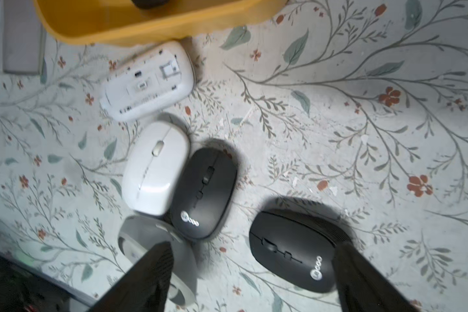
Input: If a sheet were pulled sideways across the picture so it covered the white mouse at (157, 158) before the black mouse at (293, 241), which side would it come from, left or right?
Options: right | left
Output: left
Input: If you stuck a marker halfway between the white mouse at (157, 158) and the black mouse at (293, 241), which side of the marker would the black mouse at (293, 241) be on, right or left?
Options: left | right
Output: right
